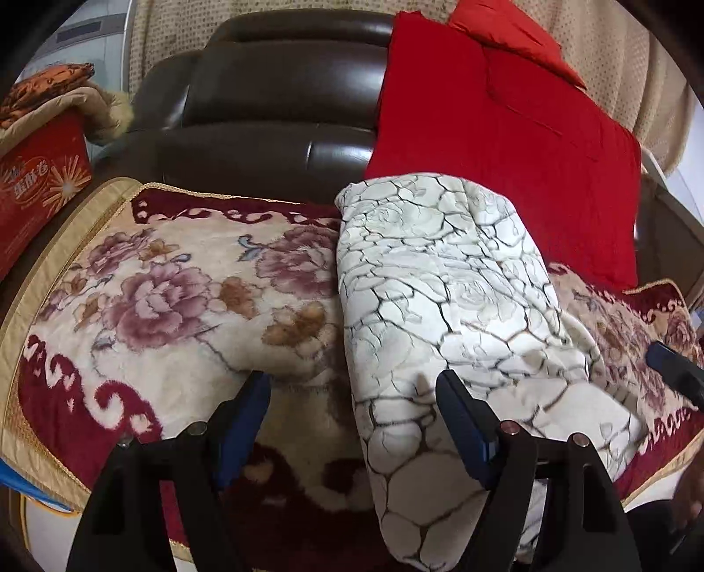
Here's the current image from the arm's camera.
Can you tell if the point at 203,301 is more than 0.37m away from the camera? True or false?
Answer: false
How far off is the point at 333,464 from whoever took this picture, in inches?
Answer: 6.3in
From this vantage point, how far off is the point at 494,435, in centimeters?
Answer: 6.8cm
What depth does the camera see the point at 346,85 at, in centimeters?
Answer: 40.7cm
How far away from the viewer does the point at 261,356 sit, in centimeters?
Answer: 21.1cm
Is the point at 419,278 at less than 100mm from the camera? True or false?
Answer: false
